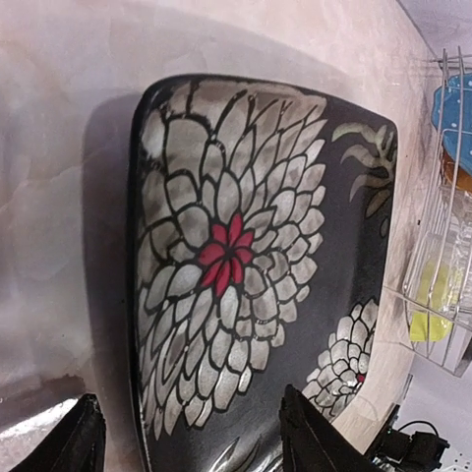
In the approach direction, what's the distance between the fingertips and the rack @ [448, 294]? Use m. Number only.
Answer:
0.144
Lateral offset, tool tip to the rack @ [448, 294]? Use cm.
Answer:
right: 24.4
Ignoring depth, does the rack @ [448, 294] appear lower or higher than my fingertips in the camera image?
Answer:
higher
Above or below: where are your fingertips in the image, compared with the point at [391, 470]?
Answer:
above
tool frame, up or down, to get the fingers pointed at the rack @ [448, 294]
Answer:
down
